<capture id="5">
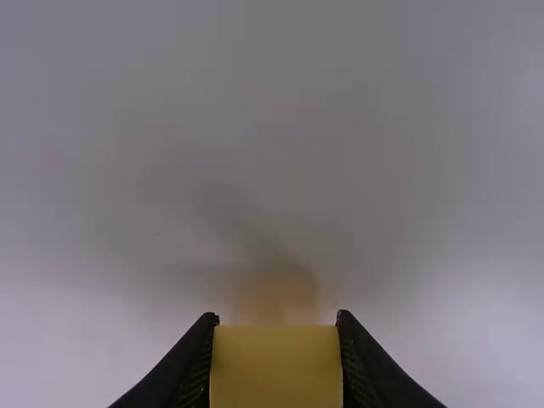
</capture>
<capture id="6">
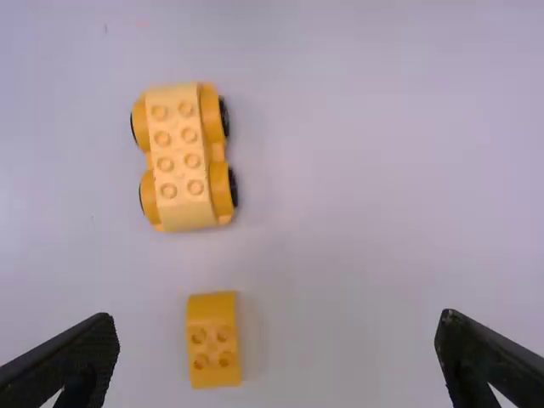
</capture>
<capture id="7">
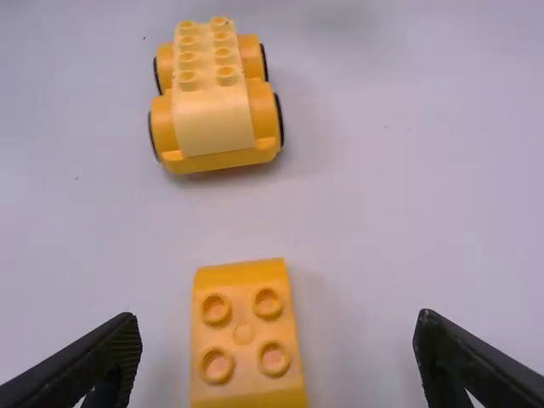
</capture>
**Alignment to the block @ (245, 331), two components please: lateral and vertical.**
To line the gripper up with the block @ (245, 331), it should move 0.9 cm to the left and 0.2 cm down.

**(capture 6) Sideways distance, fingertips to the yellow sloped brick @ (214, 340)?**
The arm's lateral step to align the jaws with the yellow sloped brick @ (214, 340) is 3.8 cm to the left.

